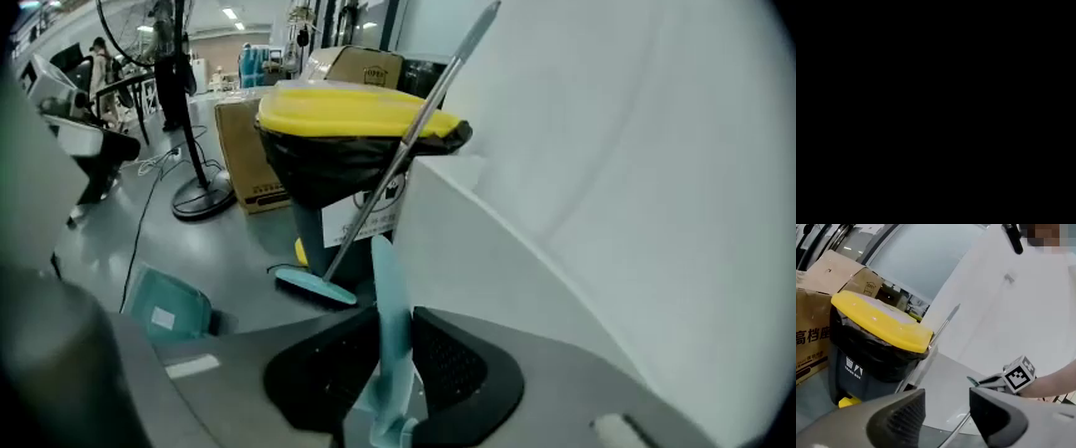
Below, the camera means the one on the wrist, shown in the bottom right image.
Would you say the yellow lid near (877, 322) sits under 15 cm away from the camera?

no

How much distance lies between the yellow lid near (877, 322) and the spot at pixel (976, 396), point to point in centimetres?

25.9 cm

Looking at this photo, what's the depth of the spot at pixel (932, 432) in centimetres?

48.1 cm

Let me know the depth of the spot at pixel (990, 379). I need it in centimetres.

31.8 cm

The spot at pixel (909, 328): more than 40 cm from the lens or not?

no

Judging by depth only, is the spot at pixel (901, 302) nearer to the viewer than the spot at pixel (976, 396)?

no

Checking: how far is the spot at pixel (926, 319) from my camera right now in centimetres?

60.1 cm

